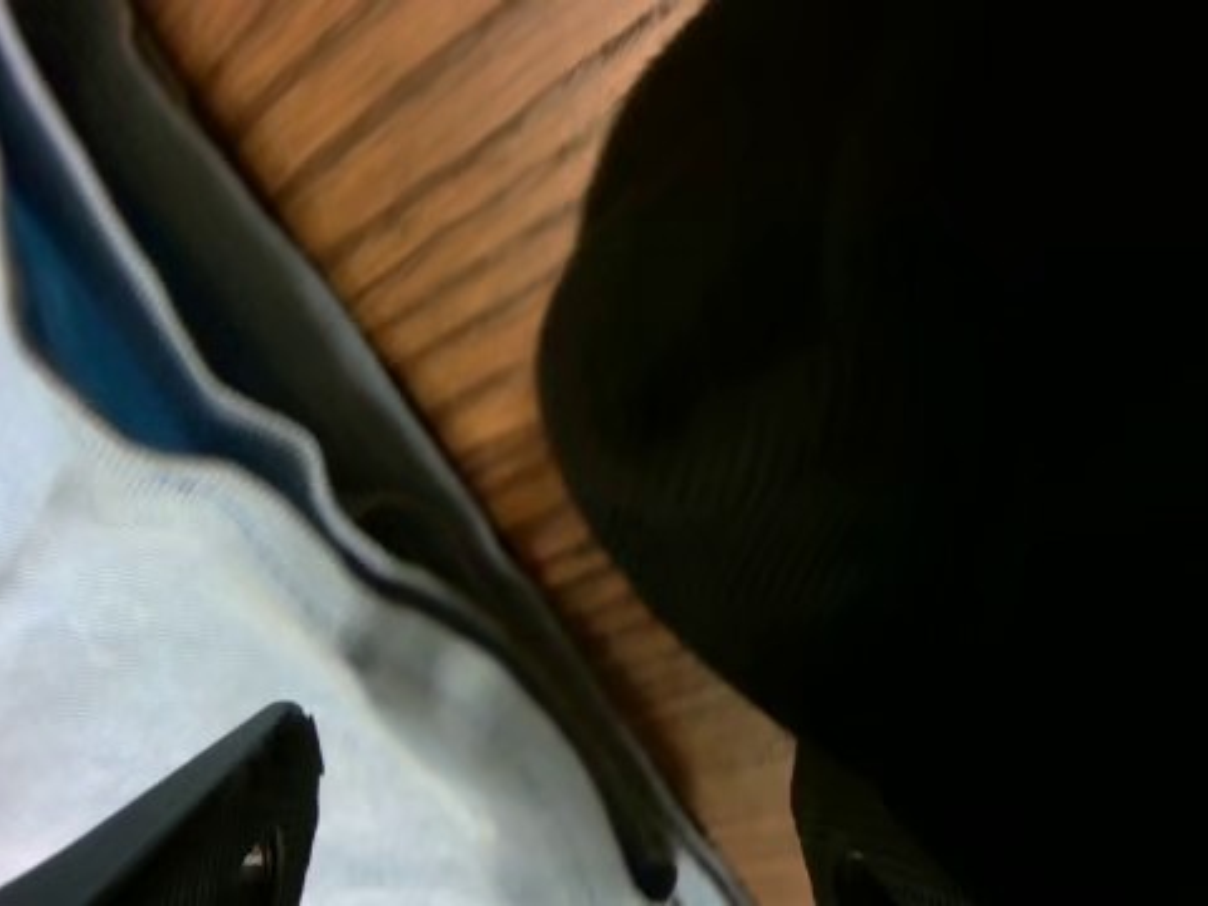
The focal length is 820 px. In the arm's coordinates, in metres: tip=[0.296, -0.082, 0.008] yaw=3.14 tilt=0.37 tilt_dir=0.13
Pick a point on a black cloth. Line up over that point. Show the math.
Black cloth: at (955, 363)
Going straight down, the gripper lands at: (605, 644)
Offset right in the image ≈ 0.035 m
Offset up in the image ≈ 0.047 m
Image right, in the arm's axes = (cos(yaw), sin(yaw)) = (cos(3.14), sin(3.14)) = (-1.000, 0.002)
Image up, in the arm's axes = (-sin(yaw), cos(yaw)) = (-0.002, -1.000)
Move = offset right × image right + offset up × image up = 0.035 × (-1.000, 0.002) + 0.047 × (-0.002, -1.000) = (-0.035, -0.047) m
Goal = tip + move = (0.296, -0.082) + (-0.035, -0.047) = (0.261, -0.129) m
Distance to move = √((-0.035)² + (-0.047)²) = 0.059 m
Lined up before the move (within 0.02 m)? 0.059 ≥ 0.02, so no
